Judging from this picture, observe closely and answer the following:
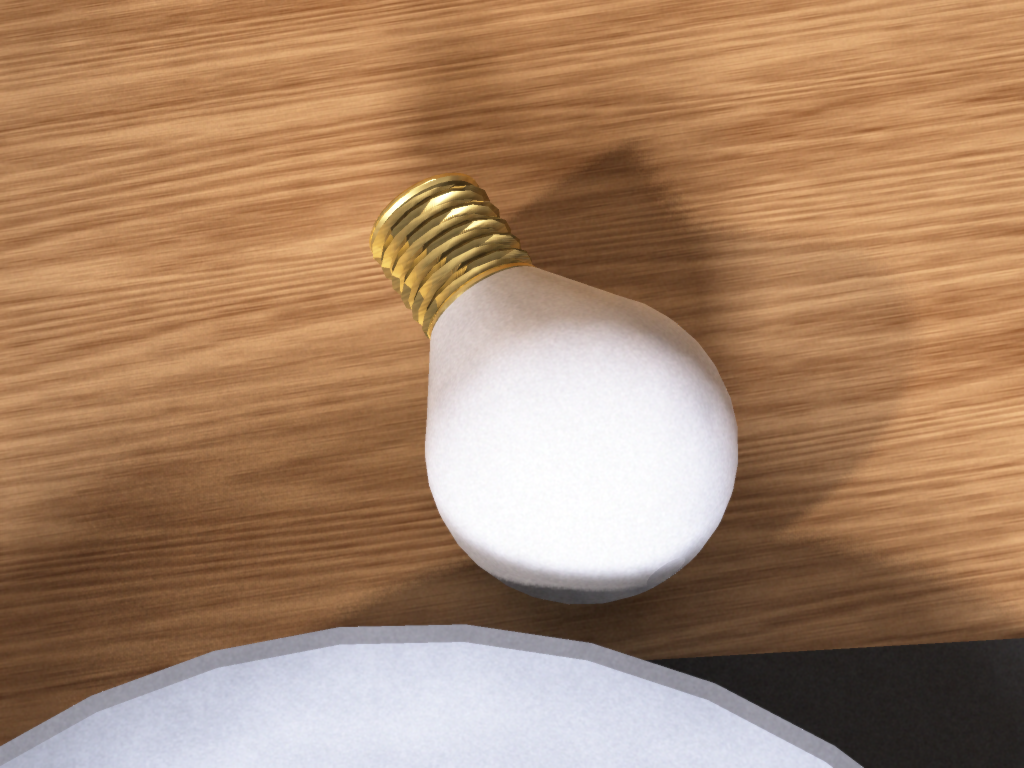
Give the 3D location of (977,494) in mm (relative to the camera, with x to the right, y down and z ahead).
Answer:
(92, 22, 335)

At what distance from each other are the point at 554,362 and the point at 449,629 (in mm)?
48

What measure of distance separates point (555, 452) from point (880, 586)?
3.23 inches

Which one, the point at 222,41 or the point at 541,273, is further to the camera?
the point at 222,41

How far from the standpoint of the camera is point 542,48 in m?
0.39

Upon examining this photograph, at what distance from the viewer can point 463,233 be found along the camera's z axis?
0.32 metres

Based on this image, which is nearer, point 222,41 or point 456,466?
point 456,466

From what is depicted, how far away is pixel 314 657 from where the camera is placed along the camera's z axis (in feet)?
0.92

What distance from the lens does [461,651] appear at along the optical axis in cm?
27.8

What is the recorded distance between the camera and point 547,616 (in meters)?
0.33

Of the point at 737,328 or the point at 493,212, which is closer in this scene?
the point at 493,212

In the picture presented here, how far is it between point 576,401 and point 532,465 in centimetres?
1.3

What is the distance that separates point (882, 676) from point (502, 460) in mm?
88

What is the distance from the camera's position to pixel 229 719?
0.28 metres

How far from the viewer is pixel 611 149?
37.5 cm

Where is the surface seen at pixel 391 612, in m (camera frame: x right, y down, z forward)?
(-0.023, 0.044, 0.330)

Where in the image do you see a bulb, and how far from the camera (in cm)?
(554, 408), 28.5 cm

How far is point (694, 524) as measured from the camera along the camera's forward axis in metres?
0.29
